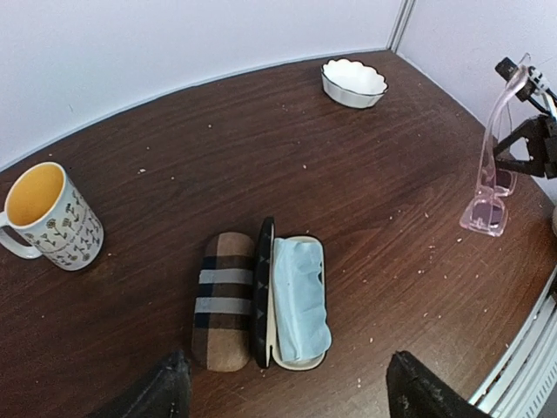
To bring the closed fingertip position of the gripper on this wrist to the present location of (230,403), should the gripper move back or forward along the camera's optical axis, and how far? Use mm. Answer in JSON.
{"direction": "forward", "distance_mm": 174}

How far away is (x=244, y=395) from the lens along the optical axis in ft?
0.897

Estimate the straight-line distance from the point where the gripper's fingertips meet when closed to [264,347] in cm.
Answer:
15.8

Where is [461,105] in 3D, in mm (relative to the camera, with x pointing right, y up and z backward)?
(455, 292, -630)

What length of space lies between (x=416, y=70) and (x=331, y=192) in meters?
0.546

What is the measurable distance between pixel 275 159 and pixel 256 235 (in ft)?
0.444

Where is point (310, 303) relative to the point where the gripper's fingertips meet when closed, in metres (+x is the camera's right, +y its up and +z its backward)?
(0.025, -0.040, -0.218)

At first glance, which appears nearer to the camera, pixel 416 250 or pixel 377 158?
pixel 416 250

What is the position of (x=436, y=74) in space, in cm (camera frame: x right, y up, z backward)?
(44.0, 42.1, -71.2)

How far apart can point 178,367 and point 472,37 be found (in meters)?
0.878

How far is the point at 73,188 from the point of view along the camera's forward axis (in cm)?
26.9

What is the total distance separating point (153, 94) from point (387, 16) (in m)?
0.667

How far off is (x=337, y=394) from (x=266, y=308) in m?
0.139

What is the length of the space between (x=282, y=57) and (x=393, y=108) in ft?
0.937

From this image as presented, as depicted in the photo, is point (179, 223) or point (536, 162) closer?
point (536, 162)

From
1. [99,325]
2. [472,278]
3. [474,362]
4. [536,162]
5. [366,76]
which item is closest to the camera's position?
[536,162]

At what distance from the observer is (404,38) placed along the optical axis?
0.744 meters

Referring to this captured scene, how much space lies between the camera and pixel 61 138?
1.424 feet

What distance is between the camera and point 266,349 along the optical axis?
23.9 centimetres

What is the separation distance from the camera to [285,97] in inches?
21.21

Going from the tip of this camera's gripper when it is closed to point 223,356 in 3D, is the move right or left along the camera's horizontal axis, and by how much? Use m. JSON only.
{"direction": "left", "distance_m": 0.063}

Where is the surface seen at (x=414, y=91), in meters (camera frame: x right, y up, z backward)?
(0.314, 0.311, -0.625)

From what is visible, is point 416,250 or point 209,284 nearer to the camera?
point 209,284

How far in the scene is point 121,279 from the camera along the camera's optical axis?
1.057 ft

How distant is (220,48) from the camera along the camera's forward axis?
0.525 metres

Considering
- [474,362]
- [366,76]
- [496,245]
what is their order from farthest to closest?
[366,76]
[496,245]
[474,362]

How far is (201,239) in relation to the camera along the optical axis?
36.5 cm
